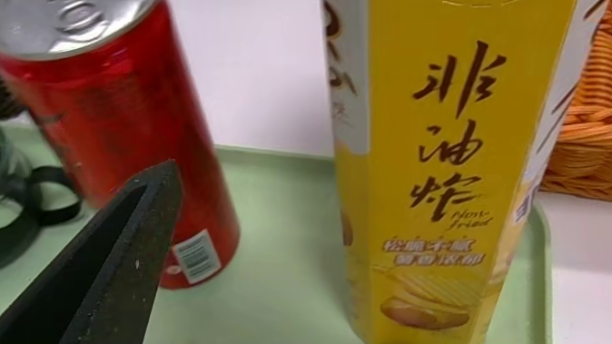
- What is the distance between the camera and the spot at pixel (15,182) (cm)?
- 29.7 centimeters
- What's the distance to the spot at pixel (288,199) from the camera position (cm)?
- 33.5 centimeters
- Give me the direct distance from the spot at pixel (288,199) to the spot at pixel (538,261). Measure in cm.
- 13.9 centimeters
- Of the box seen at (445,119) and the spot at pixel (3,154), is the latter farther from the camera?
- yes
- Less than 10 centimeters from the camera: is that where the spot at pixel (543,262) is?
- no
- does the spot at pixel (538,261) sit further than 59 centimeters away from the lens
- no
